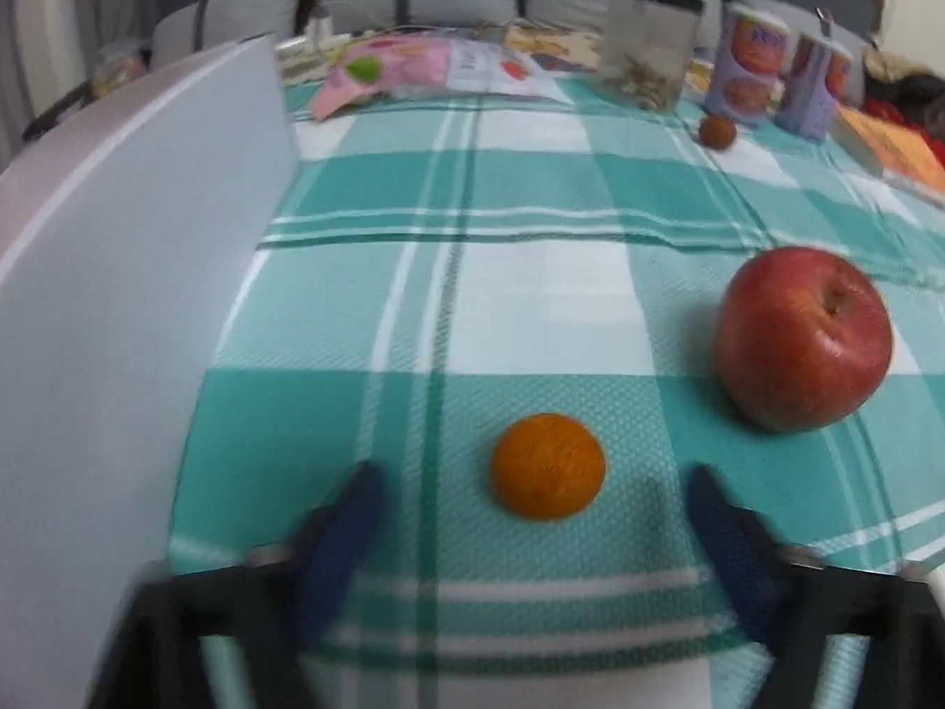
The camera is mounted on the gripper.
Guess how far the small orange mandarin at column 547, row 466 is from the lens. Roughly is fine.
11 cm.
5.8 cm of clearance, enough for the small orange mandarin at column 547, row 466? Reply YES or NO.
YES.
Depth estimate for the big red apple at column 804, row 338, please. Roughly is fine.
11 cm.
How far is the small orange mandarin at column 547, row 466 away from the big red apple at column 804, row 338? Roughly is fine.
8 cm.
